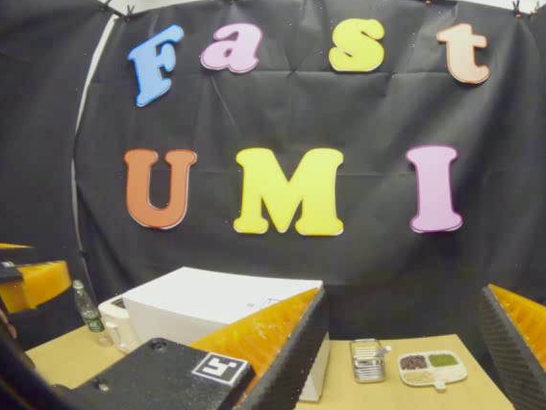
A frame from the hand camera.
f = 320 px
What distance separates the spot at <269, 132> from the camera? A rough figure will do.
Its depth is about 97 centimeters.

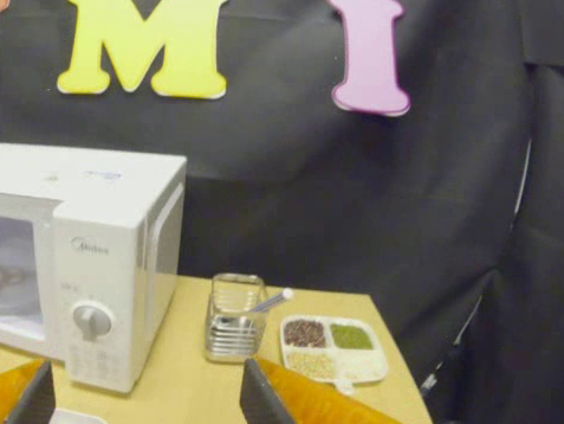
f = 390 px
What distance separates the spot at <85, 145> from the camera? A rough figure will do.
Its depth is about 69 centimeters.

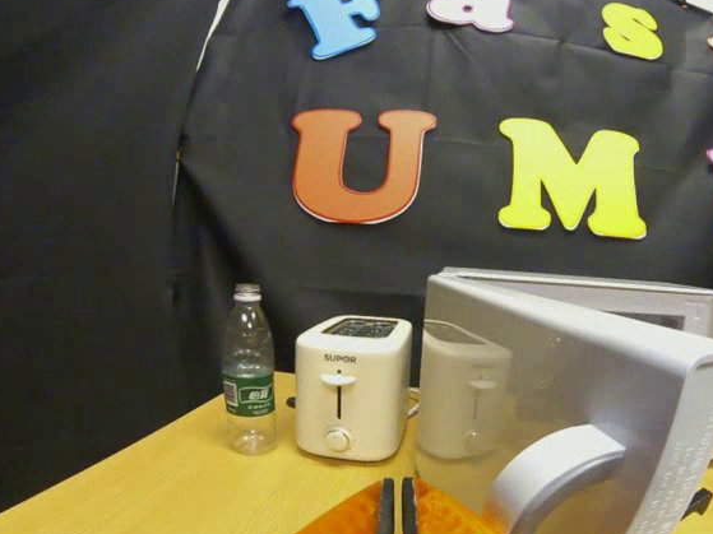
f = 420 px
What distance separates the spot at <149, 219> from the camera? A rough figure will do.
Its depth is about 74 centimeters.

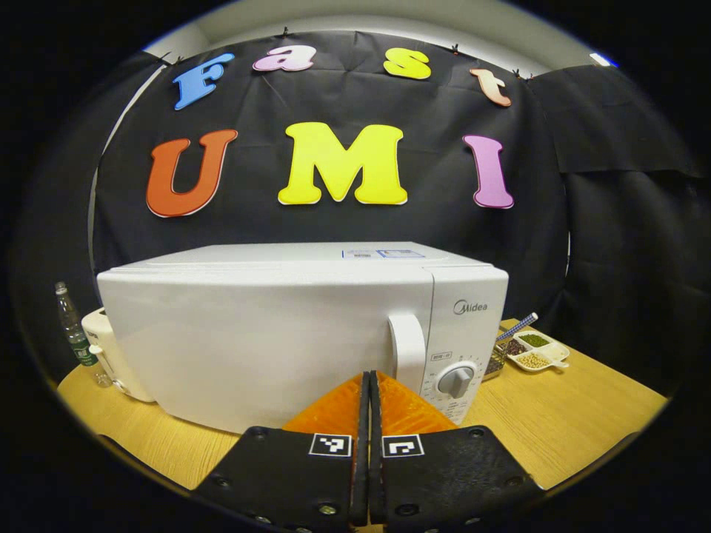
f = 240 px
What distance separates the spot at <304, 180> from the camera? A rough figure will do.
Its depth is about 55 centimeters.

